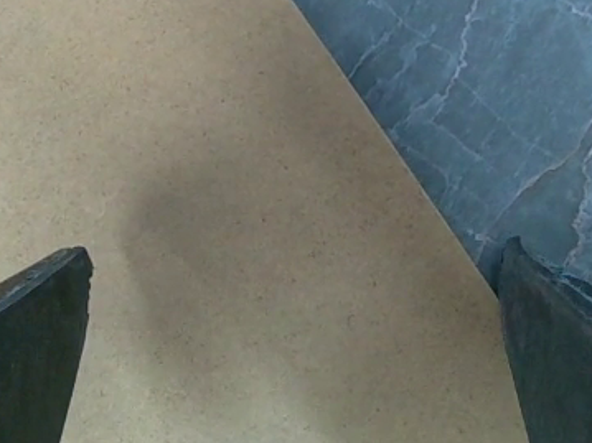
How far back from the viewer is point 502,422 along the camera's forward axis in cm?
15.7

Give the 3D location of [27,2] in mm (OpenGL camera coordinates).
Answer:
(-68, 55, -176)

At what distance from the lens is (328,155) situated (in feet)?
0.53

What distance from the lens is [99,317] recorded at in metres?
0.18

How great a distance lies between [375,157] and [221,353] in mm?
58

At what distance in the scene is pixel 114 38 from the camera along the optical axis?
0.17 m

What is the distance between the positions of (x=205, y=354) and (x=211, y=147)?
0.05 m

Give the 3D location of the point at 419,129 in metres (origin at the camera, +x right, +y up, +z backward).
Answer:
(0.028, 0.021, -0.158)

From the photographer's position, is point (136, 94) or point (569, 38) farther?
point (136, 94)

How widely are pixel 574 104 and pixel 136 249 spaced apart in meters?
0.11

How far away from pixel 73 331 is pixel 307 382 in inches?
2.19

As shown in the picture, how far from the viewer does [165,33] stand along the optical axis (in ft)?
0.55

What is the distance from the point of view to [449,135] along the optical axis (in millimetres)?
156

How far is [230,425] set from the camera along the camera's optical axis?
0.17m

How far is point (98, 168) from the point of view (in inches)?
6.87

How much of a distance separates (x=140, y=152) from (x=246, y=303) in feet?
0.15

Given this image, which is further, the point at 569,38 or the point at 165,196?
the point at 165,196

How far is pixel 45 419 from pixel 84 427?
58 mm

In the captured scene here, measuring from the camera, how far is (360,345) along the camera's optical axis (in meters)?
0.16

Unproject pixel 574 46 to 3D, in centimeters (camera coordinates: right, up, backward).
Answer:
(6.0, 3.7, -15.0)
